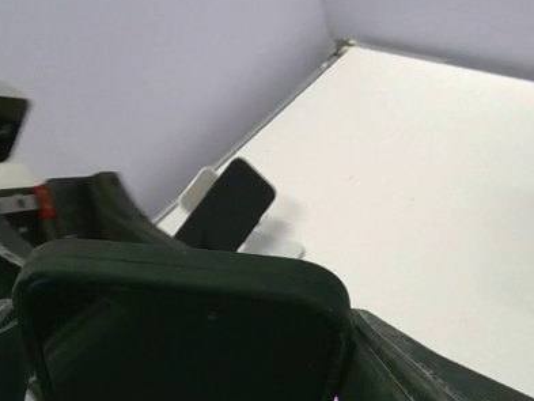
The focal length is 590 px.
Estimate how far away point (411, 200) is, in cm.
69.8
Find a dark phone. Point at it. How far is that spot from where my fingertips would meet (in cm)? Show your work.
Where the fingertips would meet: pixel (182, 320), depth ≈ 14.9 cm
Dark phone: pixel (223, 220), depth ≈ 68.0 cm
Ahead = object depth − fingertip depth = 68.0 − 14.9 = 53.1 cm
Right of the fingertips ≈ 3.9 cm
Down from the fingertips ≈ -5.0 cm
Total distance = √(ahead² + right² + down²) = √(53.1² + 3.9² + (-5.0)²) = 53.5 cm
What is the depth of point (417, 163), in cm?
72.9
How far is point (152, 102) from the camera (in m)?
0.844
